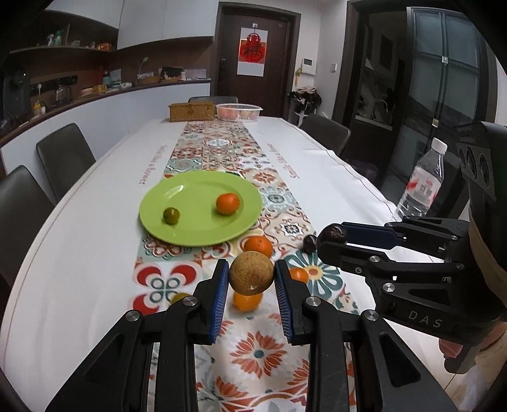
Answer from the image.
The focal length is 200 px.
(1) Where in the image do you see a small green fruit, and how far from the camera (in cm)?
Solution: <171, 215>, 28.9 cm
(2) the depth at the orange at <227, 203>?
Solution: 31.4 cm
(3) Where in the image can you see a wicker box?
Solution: <192, 112>
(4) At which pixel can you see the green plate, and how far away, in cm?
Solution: <190, 228>, 29.9 cm
